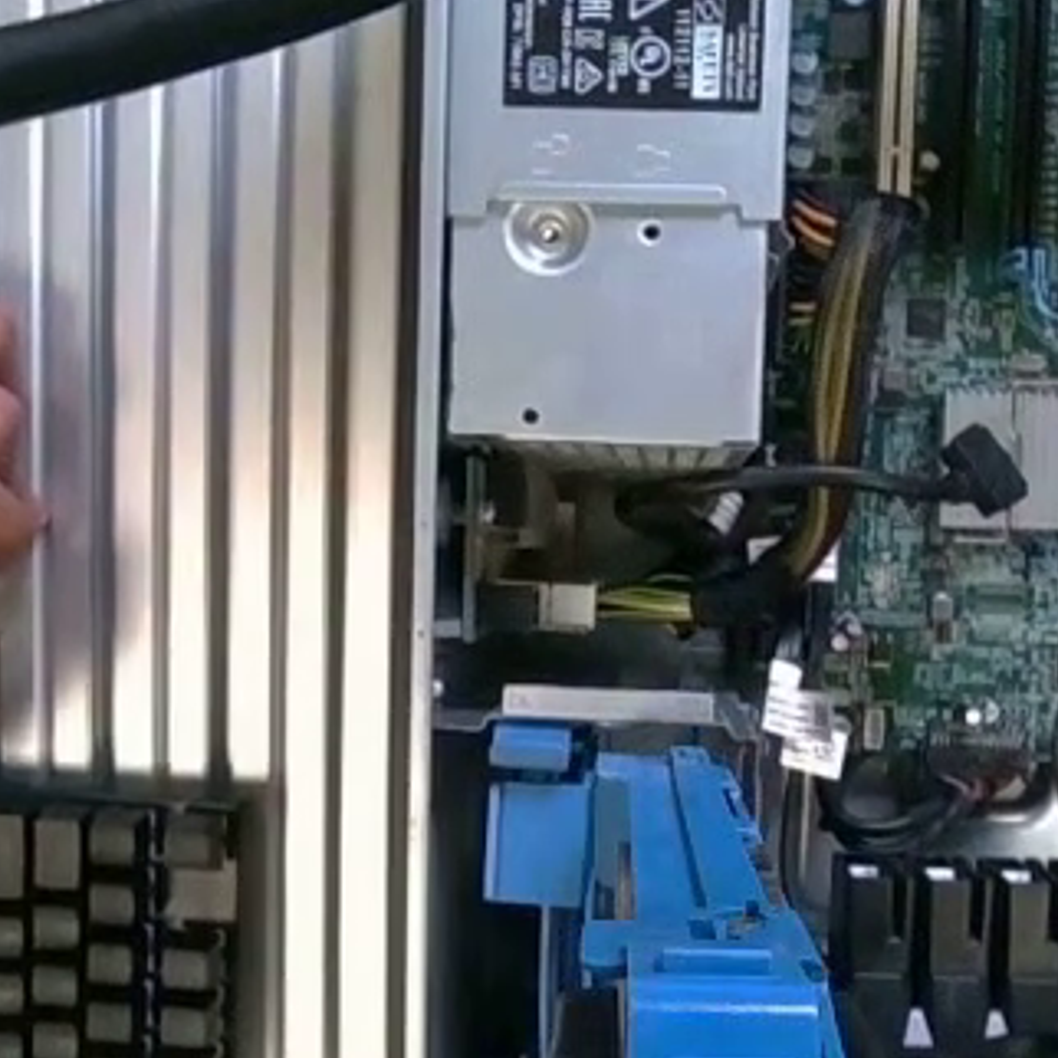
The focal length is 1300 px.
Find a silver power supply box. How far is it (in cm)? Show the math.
Pixel: (616, 57)
Opposite edges: (449, 159), (784, 174)
Size in pixels = √((784 - 449)² + (174 - 159)²) = 335 px
True size ≈ 6.5 cm
Depth = focal length × true size / size in pixels = 1300 × 6.5 / 335 = 25.2 cm
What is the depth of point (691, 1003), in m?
0.118
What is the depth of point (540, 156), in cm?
25.2
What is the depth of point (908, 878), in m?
0.342
